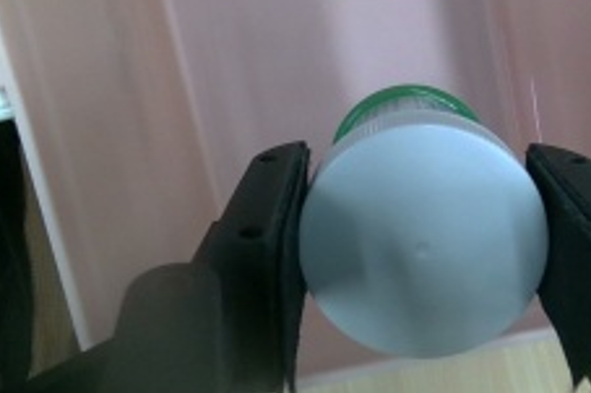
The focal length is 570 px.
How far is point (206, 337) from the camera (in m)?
0.06
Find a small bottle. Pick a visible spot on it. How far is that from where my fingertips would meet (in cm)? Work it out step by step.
Where the fingertips would meet: at (410, 196), depth ≈ 11.2 cm
Small bottle: at (423, 251), depth ≈ 8.8 cm
Ahead = object depth − fingertip depth = 8.8 − 11.2 = -2.4 cm
Right of the fingertips ≈ 0.0 cm
Down from the fingertips ≈ 0.7 cm
Total distance = √(ahead² + right² + down²) = √((-2.4)² + 0.0² + 0.7²) = 2.5 cm
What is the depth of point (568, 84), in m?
0.26
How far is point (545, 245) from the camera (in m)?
0.09
